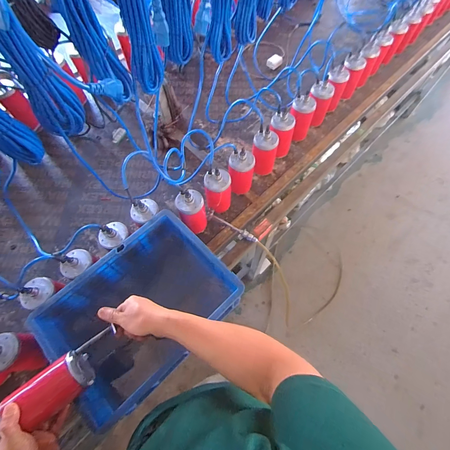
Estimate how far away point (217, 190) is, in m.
0.74
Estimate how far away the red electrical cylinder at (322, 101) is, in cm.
95.5
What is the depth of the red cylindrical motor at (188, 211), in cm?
75.5
